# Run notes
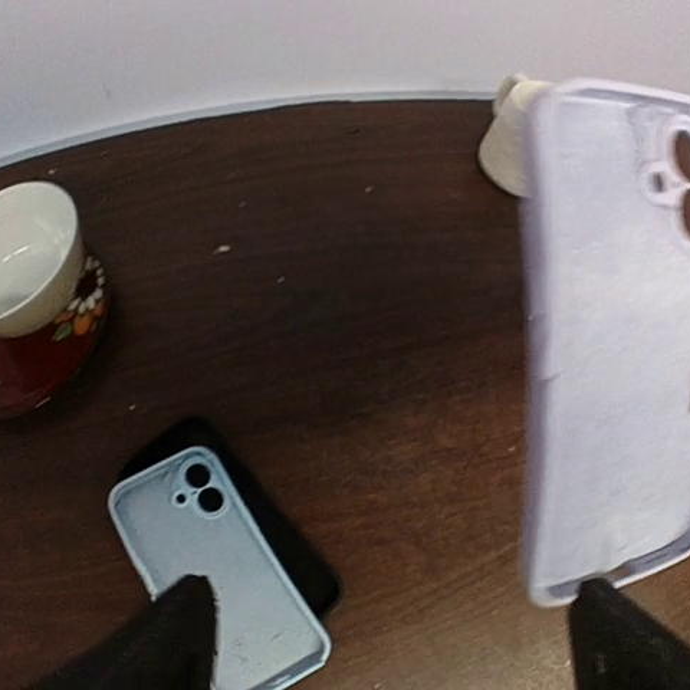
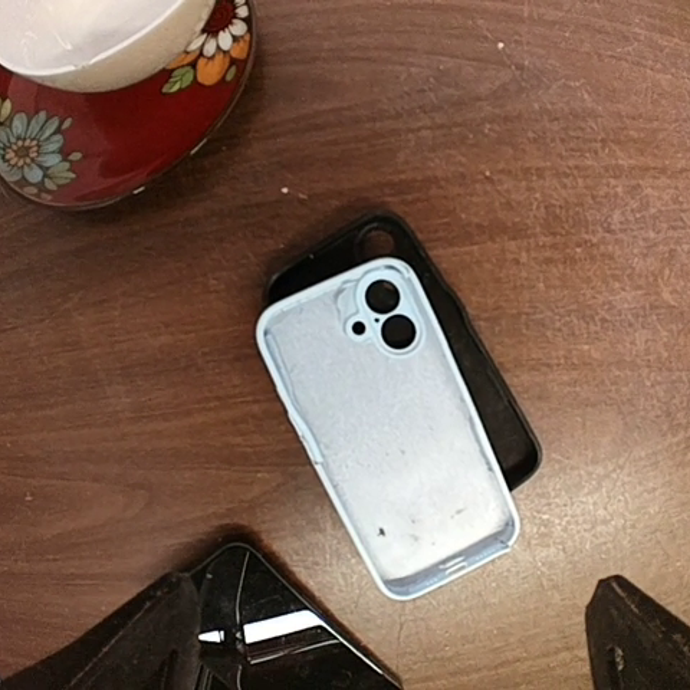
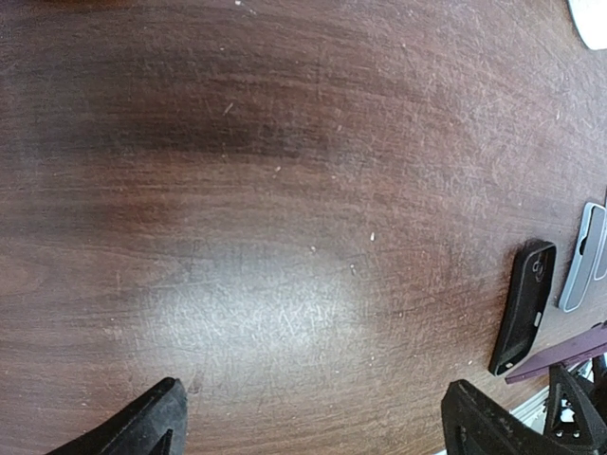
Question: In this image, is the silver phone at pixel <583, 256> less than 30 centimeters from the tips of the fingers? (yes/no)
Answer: no

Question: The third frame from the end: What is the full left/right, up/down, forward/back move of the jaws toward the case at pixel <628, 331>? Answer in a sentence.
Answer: Travel 6.8 centimeters right, 4.1 centimeters up and 6.0 centimeters forward.

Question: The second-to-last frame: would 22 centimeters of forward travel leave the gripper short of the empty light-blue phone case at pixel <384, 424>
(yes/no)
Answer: no

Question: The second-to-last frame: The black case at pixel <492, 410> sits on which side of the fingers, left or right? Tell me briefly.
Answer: Right, judging by the image.

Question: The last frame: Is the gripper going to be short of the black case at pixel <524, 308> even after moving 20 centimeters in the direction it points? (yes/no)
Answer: no

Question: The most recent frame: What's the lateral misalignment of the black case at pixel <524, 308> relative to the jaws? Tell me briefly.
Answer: 22.0 centimeters right or so.

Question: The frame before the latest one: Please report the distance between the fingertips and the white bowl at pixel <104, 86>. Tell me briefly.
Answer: Around 23.2 centimeters, I'd say.

